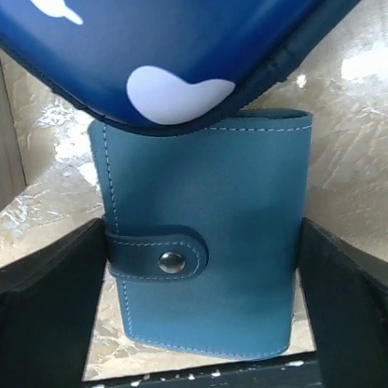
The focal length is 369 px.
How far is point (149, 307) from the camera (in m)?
0.139
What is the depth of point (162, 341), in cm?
14.5
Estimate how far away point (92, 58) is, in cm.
8.7
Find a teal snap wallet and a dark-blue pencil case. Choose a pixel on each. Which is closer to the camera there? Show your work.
Teal snap wallet: at (217, 187), depth ≈ 11.5 cm
Dark-blue pencil case: at (181, 19), depth ≈ 8.1 cm
Depths: 8.1 < 11.5
Closer: dark-blue pencil case
